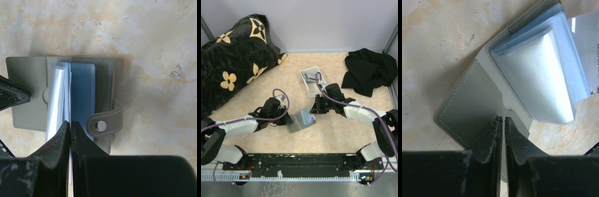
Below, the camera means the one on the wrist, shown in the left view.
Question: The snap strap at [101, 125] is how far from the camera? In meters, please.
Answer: 0.157 meters

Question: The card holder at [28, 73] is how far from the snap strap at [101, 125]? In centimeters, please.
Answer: 12.9 centimeters

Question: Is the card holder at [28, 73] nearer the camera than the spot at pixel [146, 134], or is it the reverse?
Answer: The spot at pixel [146, 134]

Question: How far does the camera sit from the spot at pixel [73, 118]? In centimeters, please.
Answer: 17.8 centimeters

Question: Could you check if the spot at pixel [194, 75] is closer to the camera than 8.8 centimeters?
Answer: Nope

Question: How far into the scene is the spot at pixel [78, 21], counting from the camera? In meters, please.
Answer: 0.199 meters

